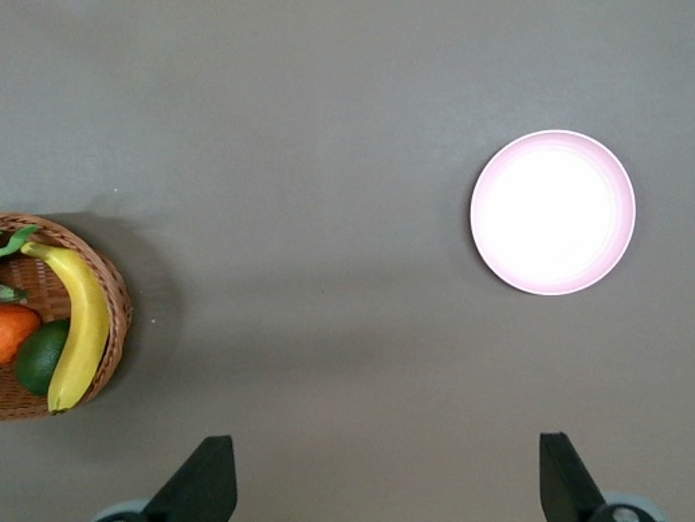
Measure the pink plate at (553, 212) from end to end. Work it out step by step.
True size ≈ 19.9 cm
Edge pixels: (493, 272), (612, 153)
Size in pixels = √((612 − 493)² + (272 − 153)²) = 168 px
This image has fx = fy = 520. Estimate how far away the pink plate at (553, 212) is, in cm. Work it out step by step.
Depth = focal length × true size / size in pixels = 520 × 19.9 / 168 = 61.6 cm
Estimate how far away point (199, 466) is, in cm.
12.9
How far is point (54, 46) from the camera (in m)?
0.628
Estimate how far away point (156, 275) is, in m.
0.660
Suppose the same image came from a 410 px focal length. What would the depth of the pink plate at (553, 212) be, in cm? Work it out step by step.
Depth = focal length × true size / size in pixels = 410 × 19.9 / 168 = 48.6 cm
